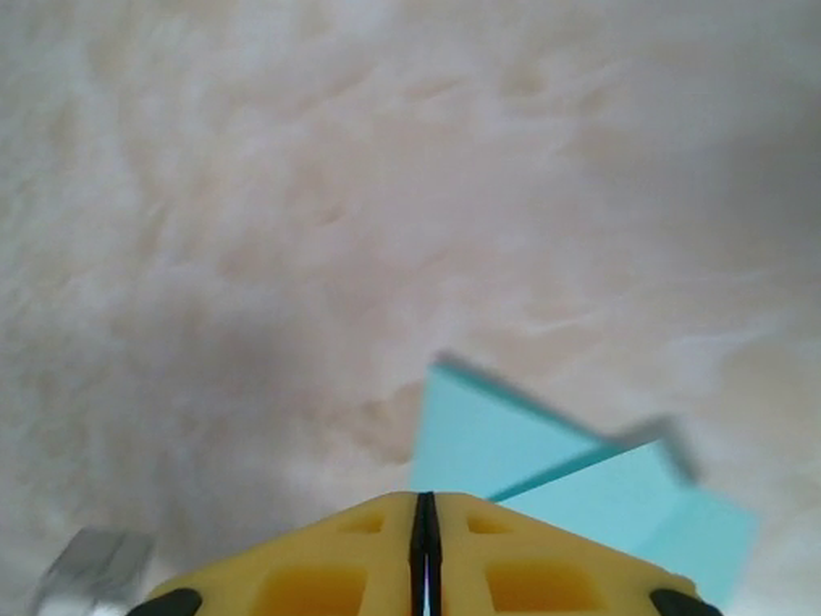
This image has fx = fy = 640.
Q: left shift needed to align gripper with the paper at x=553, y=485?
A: no
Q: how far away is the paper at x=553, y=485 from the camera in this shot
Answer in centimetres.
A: 16.9 centimetres
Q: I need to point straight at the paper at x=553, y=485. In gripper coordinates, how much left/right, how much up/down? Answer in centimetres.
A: right: 3.4 centimetres, then down: 5.0 centimetres
